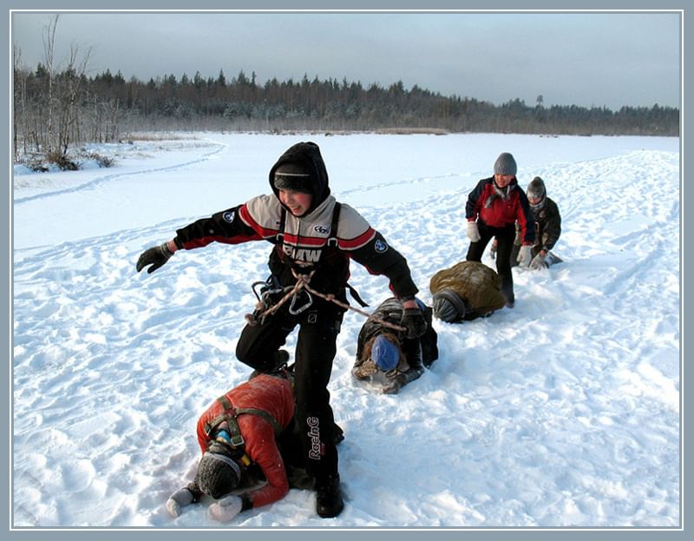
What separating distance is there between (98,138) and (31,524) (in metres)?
33.4

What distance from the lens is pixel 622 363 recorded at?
4.95 metres

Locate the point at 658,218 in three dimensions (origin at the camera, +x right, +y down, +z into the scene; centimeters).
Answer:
(622, -104, 1144)

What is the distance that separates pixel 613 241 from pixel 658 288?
267cm

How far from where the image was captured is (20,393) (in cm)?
417

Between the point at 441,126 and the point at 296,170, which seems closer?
the point at 296,170

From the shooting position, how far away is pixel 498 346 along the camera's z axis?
5363 mm

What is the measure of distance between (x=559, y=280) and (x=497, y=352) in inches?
96.8

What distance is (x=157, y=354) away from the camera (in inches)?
193

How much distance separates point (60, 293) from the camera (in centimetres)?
622

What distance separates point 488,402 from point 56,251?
623cm

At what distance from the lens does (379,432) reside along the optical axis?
385cm

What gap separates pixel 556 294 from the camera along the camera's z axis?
6684 mm

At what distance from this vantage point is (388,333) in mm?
4504

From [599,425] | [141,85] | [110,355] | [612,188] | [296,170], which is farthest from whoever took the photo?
[141,85]

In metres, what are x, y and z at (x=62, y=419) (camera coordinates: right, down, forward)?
(-1.91, 1.00, 3.85)

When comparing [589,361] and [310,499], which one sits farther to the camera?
[589,361]

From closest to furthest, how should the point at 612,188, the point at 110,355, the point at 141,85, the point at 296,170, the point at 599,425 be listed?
the point at 296,170, the point at 599,425, the point at 110,355, the point at 612,188, the point at 141,85

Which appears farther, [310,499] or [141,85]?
[141,85]

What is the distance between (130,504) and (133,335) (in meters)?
2.53

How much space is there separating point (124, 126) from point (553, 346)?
4176 centimetres

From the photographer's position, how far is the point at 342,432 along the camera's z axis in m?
3.73

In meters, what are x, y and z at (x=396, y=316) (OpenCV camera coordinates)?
(0.40, 0.37, 4.66)
